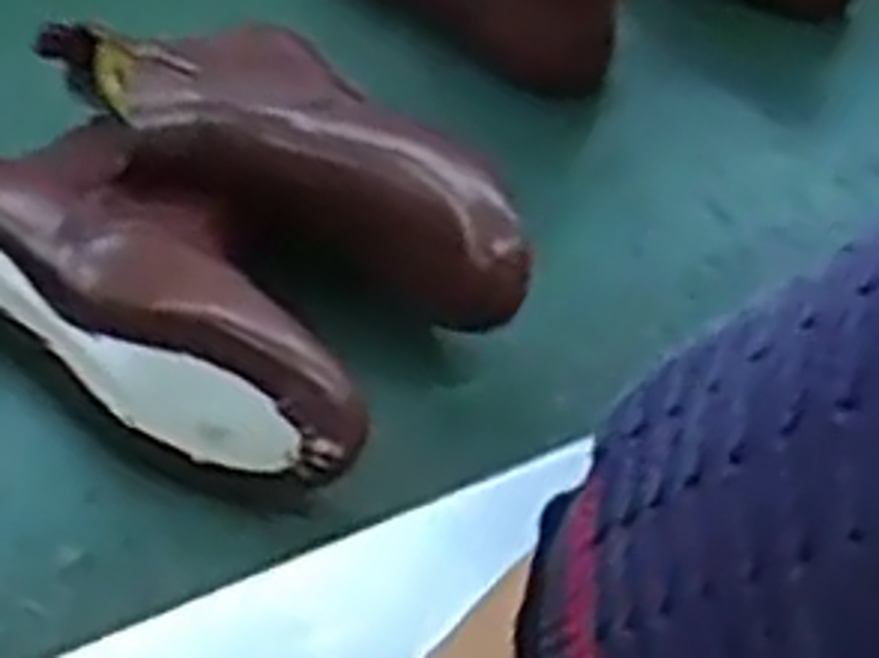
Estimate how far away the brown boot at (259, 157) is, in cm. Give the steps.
Opposite edges: (41, 27), (527, 296)
True span ≈ 28.0 cm
Span in the image = √((527 − 41)² + (296 − 27)²) = 555 px
Focal length ≈ 1680 px
Depth = focal length × true span / span in the image = 1680 × 28.0 / 555 = 84.8 cm
